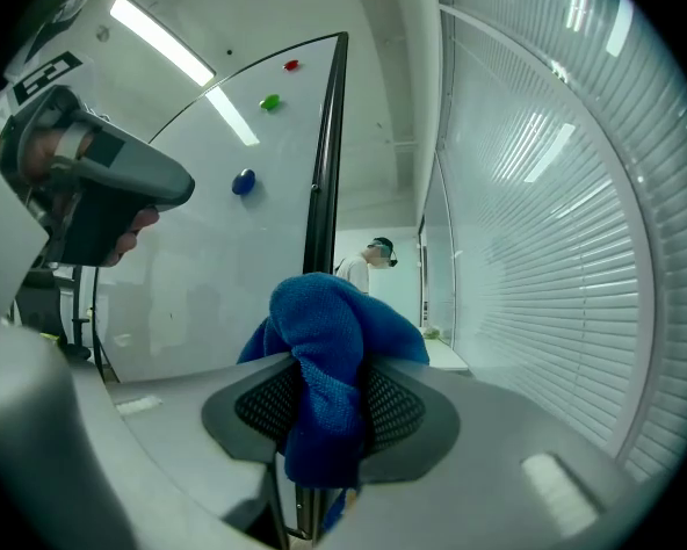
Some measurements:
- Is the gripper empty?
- No, it's holding something.
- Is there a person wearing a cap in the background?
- Yes, there is.
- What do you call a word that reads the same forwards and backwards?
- A word that reads the same in both directions is called a palindrome.
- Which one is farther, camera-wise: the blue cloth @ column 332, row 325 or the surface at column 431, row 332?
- the surface at column 431, row 332
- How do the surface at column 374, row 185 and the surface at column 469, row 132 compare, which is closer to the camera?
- the surface at column 469, row 132
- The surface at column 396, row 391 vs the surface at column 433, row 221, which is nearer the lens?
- the surface at column 396, row 391
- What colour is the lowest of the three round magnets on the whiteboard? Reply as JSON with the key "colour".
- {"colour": "blue"}
